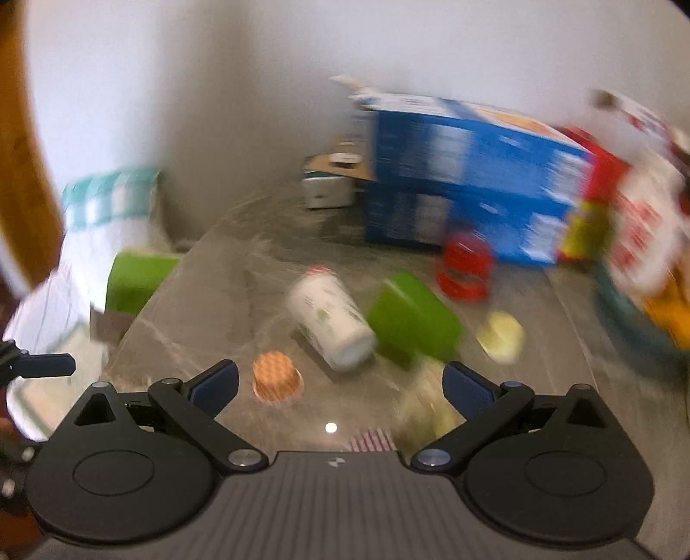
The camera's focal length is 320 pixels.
### Measure the width of the white paper cup at (324, 312) from the image.
6.0 cm

### The white paper cup at (324, 312) — how long is it?
10.6 cm

### So how far away from us is the white paper cup at (324, 312) in this picture?
30.7 cm

